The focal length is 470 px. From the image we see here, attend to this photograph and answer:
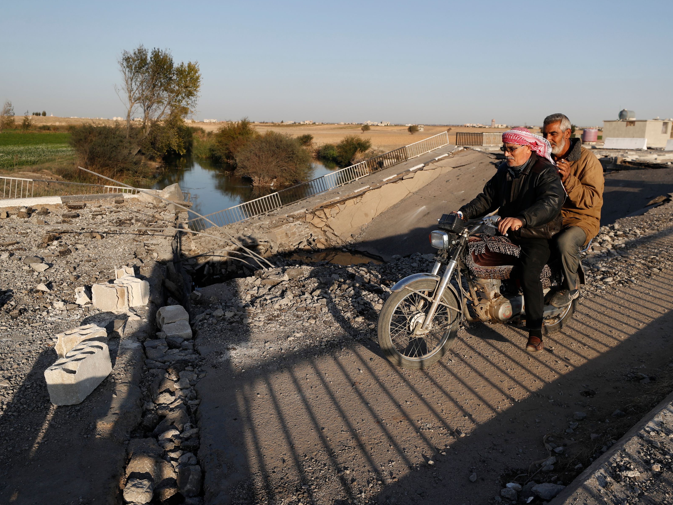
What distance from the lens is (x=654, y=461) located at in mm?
2418

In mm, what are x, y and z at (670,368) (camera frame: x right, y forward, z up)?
(2918, 3919, -1011)

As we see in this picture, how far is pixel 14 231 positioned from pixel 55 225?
84cm

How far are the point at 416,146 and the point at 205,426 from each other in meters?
20.9

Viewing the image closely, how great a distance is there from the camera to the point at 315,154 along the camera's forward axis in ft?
208

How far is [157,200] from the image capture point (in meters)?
13.9

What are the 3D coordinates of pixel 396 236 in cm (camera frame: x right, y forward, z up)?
(227, 1740, 60)

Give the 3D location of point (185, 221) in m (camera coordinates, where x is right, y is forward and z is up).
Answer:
(-4.28, 13.56, 0.90)

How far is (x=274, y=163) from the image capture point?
1554 inches

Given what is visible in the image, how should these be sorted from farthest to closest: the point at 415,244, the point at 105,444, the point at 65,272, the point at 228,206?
the point at 228,206, the point at 415,244, the point at 65,272, the point at 105,444

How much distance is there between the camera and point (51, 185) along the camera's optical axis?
15622 millimetres

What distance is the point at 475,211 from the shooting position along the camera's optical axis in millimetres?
4534

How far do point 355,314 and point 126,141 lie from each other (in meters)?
32.1

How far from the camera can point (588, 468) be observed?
247cm

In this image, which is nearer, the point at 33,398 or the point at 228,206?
the point at 33,398

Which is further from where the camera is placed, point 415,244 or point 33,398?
point 415,244

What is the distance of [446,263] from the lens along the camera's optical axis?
4121mm

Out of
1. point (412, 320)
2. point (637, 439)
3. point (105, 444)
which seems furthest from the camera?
point (412, 320)

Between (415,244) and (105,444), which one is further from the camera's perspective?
(415,244)

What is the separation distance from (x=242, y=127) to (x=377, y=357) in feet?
179

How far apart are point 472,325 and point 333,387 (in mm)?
1963

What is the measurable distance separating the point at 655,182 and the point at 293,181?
27.9 meters

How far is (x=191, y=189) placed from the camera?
3564 cm
